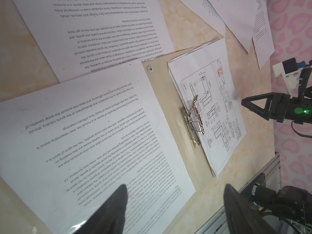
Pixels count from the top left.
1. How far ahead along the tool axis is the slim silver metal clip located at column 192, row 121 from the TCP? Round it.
around 21 centimeters
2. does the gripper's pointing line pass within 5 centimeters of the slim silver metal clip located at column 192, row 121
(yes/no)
no
